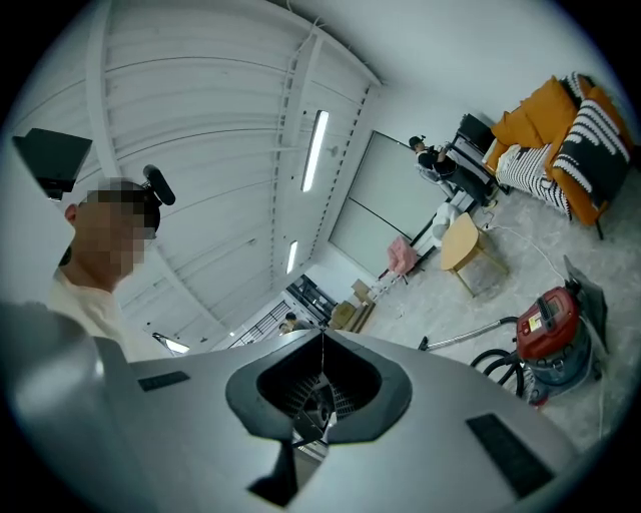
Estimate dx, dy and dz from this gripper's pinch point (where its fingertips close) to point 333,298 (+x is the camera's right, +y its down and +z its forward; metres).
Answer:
(0.590, 1.699, 6.509)

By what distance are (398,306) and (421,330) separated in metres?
1.333

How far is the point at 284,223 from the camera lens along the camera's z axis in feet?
9.242

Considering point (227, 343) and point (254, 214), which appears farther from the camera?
point (227, 343)

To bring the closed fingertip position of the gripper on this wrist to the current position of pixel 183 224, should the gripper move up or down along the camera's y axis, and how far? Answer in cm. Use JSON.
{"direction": "up", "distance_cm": 44.9}

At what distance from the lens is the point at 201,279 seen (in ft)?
6.842

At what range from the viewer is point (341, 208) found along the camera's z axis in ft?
13.539

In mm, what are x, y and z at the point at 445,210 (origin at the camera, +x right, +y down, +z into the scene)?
(2249, -861, 2206)

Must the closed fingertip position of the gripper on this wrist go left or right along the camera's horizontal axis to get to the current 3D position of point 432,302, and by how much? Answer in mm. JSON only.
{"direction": "right", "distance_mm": 1584}

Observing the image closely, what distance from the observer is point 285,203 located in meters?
2.397

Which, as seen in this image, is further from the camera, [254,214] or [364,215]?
[364,215]

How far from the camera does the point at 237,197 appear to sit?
1.830m

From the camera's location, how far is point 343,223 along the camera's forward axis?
4454 millimetres

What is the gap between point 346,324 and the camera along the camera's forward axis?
5.104 m

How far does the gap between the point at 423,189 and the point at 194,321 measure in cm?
535.1

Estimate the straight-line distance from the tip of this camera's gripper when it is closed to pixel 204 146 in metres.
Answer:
1.879

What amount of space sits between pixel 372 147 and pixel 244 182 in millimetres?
2852

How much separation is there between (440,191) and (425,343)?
9.555 ft

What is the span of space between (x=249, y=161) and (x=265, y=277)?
288.4cm

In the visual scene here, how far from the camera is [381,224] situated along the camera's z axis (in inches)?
147.18

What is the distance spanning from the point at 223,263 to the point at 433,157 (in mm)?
3696

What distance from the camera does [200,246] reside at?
1.783 m

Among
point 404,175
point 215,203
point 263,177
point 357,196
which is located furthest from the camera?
point 357,196

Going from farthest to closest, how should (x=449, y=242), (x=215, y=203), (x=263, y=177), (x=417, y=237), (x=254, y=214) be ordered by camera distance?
(x=417, y=237) → (x=254, y=214) → (x=263, y=177) → (x=215, y=203) → (x=449, y=242)

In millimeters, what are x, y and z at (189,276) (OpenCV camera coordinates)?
(-1937, 257, 1850)

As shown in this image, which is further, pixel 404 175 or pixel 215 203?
pixel 404 175

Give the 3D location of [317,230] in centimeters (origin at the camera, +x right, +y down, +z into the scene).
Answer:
(-6.1, -88.6, 476.8)
